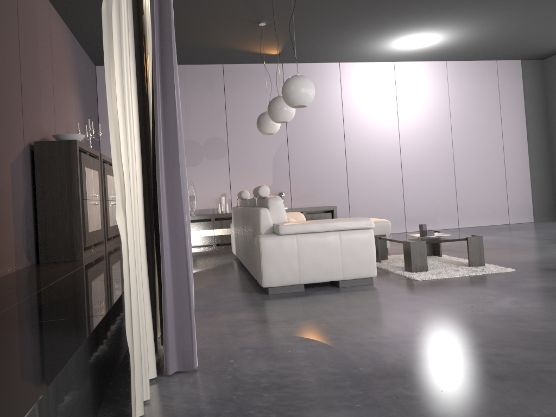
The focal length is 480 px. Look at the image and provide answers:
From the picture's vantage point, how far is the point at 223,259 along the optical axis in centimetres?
618

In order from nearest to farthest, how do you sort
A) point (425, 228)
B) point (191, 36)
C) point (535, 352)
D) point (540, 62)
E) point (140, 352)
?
point (140, 352) → point (535, 352) → point (425, 228) → point (191, 36) → point (540, 62)

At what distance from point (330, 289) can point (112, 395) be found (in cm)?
215

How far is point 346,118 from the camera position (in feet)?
27.1

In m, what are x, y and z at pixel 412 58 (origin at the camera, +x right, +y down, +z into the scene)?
(2.32, -2.18, 8.30)

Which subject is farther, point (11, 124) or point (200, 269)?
point (200, 269)

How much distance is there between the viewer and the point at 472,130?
8661mm

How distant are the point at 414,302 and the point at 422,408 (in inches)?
62.4

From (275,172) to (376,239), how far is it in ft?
10.9

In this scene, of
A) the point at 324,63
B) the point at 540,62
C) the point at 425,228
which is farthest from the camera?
the point at 540,62

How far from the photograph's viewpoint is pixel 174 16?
18.9 ft

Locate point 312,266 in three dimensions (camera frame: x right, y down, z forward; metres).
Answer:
(0.27, 0.64, 3.73)

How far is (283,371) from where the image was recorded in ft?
6.69

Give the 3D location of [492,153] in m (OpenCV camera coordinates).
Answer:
(3.88, -0.56, 8.71)

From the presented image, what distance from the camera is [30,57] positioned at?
4.40 metres

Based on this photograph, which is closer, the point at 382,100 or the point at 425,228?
the point at 425,228

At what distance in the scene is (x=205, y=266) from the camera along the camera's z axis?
18.4 feet

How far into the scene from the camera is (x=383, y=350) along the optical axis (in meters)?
2.23

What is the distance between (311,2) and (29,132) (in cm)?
338

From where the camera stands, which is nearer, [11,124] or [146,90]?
[146,90]

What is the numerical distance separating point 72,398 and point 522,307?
2497mm

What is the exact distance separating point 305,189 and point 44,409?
7016 mm

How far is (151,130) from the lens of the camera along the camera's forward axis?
2.82 meters
